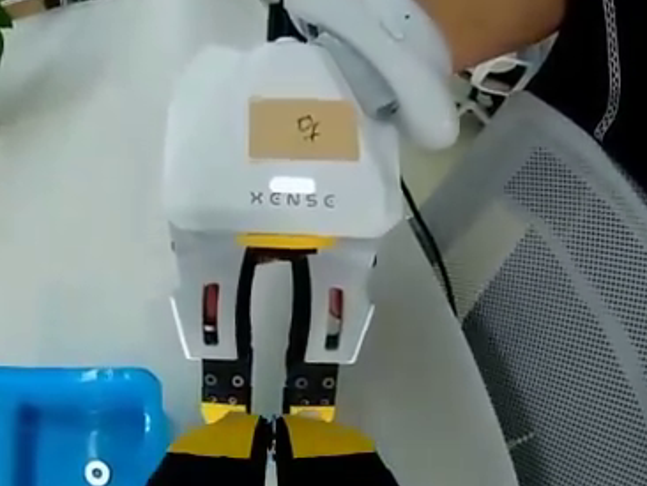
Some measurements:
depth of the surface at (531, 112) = 0.253 m
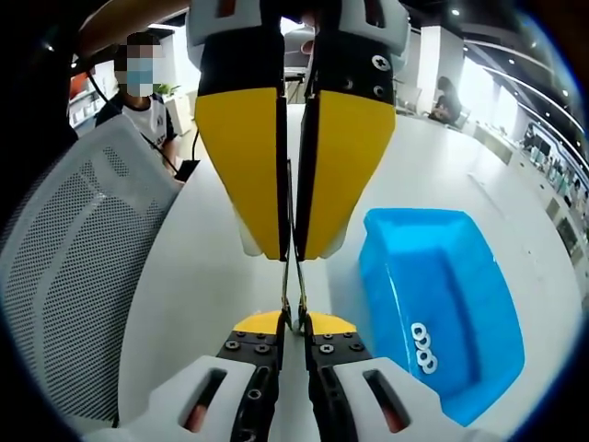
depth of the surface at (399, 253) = 0.164 m
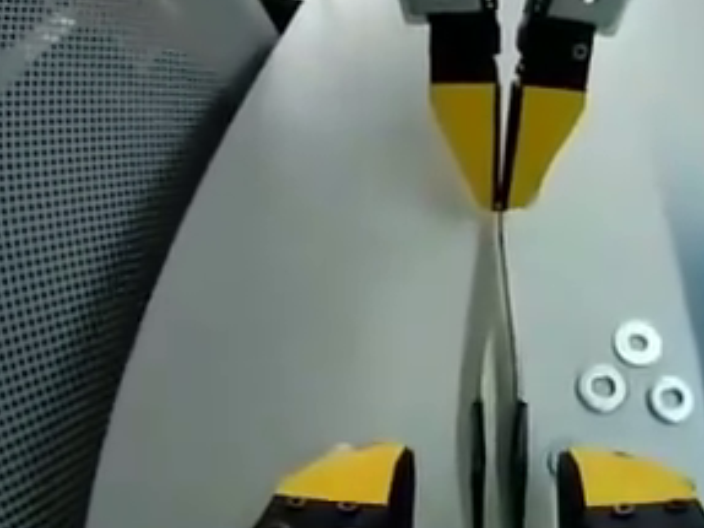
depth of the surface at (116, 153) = 0.209 m
